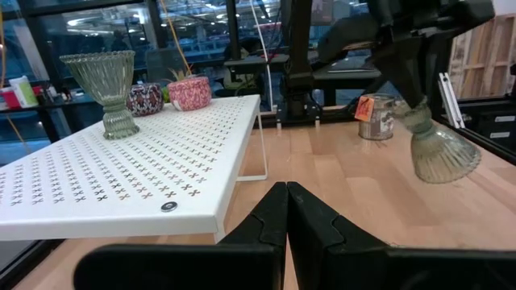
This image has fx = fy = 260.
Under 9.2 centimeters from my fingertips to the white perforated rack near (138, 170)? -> No
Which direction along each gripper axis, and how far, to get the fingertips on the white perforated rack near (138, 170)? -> Left: 11.5 centimeters, down: 3.9 centimeters, forward: 10.6 centimeters
